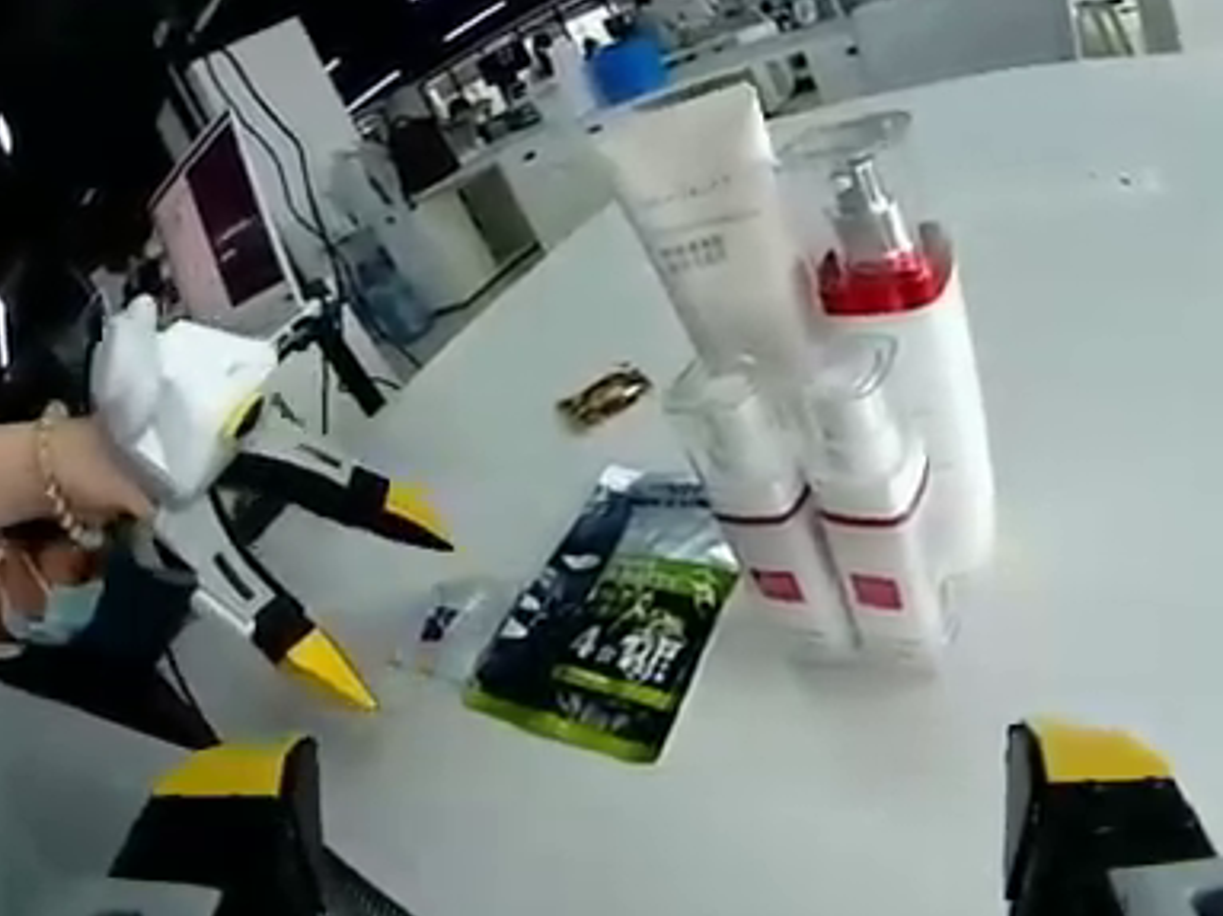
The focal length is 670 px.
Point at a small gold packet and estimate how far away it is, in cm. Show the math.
Location: (601, 403)
Edges: (567, 421), (646, 373)
Size in pixels = sqrt((646 - 567)^2 + (421 - 373)^2) = 92 px
Actual size: about 6.5 cm
Distance from the camera = focal length * actual size / size in pixels = 670 * 6.5 / 92 = 47.3 cm
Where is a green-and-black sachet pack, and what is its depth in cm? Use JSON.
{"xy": [617, 614], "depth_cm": 29.0}
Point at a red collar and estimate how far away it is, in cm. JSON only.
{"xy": [876, 285], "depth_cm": 17.6}
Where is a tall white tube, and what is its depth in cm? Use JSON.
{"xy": [704, 221], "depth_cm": 19.9}
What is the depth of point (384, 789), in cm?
26.0
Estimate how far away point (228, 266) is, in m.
0.649
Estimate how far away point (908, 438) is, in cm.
16.6
